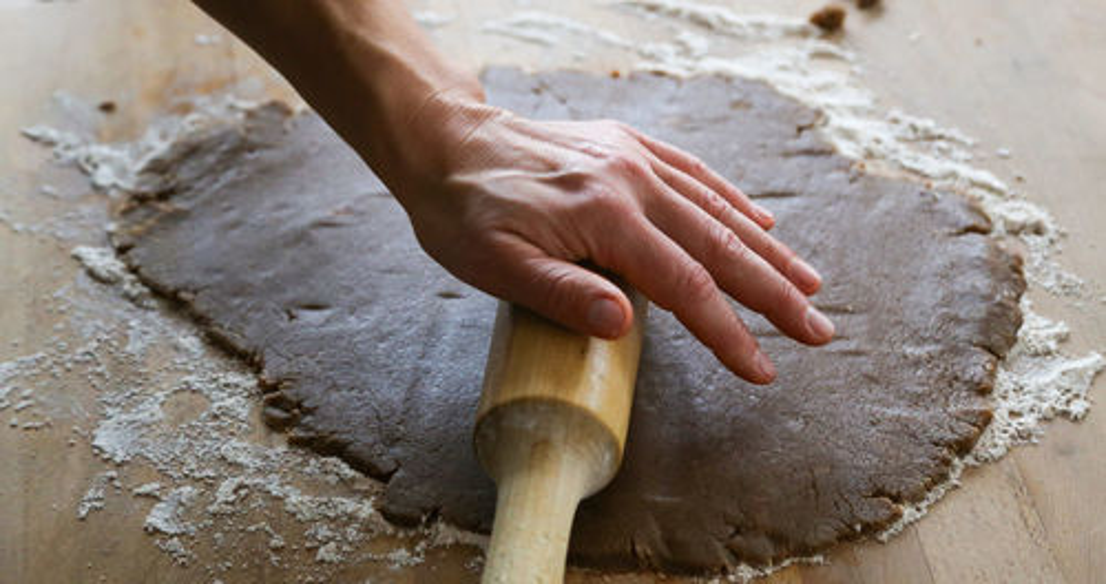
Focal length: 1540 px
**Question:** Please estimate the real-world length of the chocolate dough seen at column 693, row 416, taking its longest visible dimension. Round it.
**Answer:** ~37 cm

